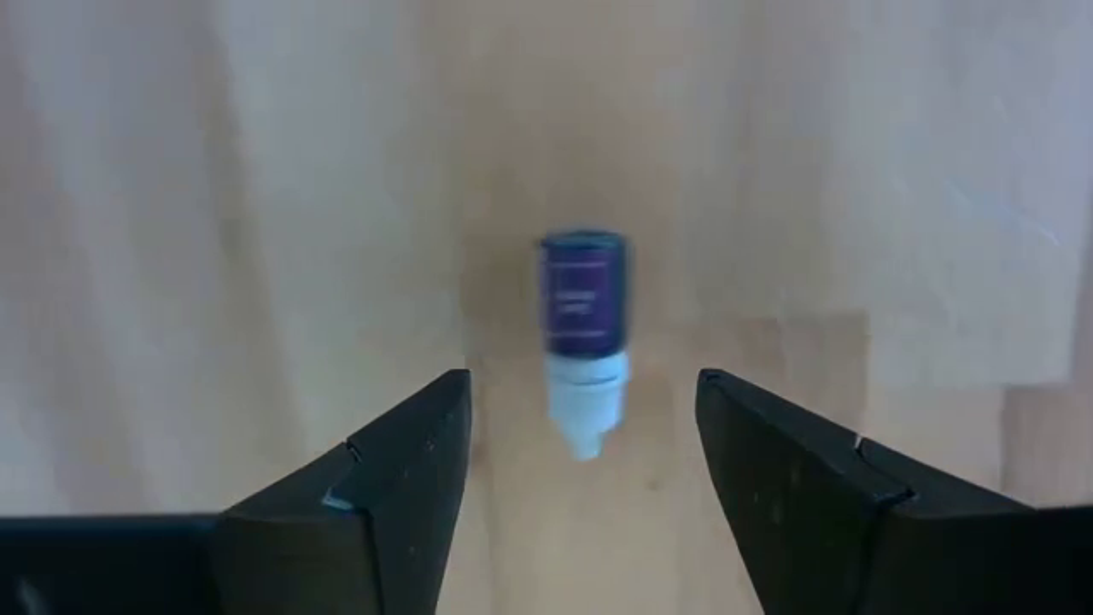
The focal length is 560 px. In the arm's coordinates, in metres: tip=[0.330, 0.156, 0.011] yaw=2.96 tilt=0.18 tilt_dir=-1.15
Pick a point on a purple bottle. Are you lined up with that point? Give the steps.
Purple bottle: at (584, 325)
Going straight down, the gripper lands at: (597, 396)
Offset right in the picture: about -0.003 m
Offset up in the picture: about 0.015 m
Picture right, in the arm's axes = (cos(yaw), sin(yaw)) = (cos(2.96), sin(2.96)) = (-0.984, 0.181)
Picture up, in the arm's axes = (-sin(yaw), cos(yaw)) = (-0.181, -0.984)
Move = offset right * picture right + offset up * picture up = -0.003 * (-0.984, 0.181) + 0.015 * (-0.181, -0.984) = (0.000, -0.015) m
Target = tip + move = (0.330, 0.156) + (0.000, -0.015) = (0.330, 0.141) m
Length of the move = sqrt(0.000^2 + (-0.015)^2) = 0.015 m
Lined up (within 0.02 m)? 0.015 < 0.02, so yes
